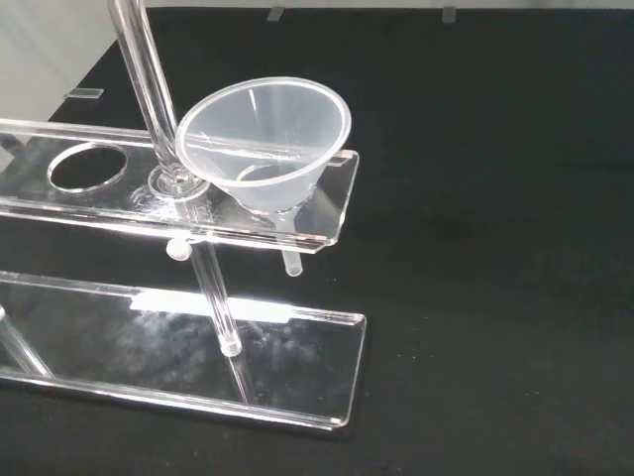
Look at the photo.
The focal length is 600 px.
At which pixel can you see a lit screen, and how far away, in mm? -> not in the image
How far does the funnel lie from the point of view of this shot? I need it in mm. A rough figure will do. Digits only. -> 342
